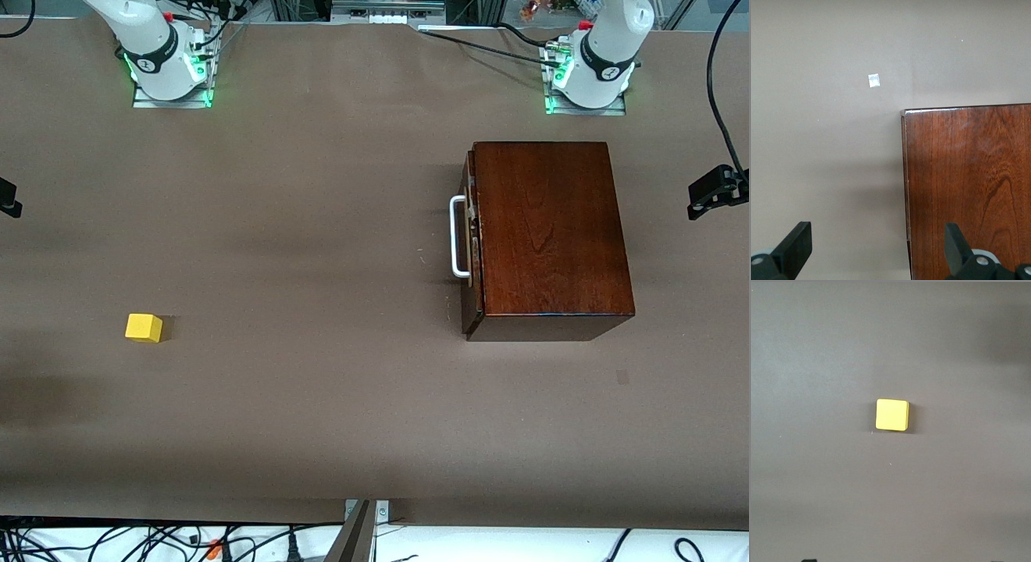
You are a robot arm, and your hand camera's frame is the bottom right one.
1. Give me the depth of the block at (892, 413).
~19.0 in.
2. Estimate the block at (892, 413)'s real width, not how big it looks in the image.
~2.2 in.
